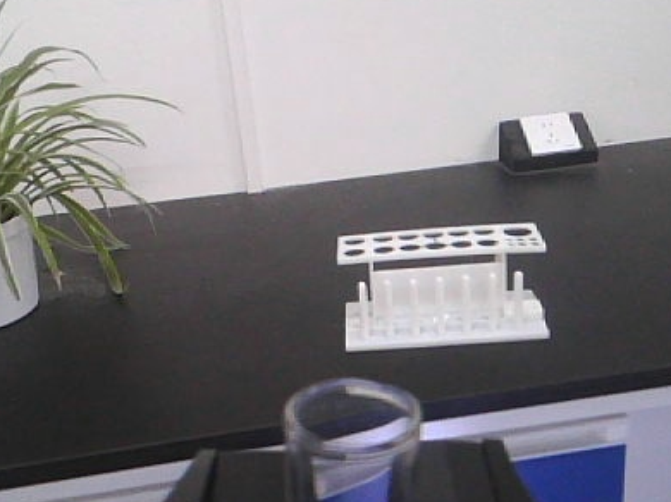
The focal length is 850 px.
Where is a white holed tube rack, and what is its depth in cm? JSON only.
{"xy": [427, 305], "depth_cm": 92.5}
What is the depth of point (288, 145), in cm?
141.8
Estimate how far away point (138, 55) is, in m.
1.325
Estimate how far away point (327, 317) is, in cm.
97.7
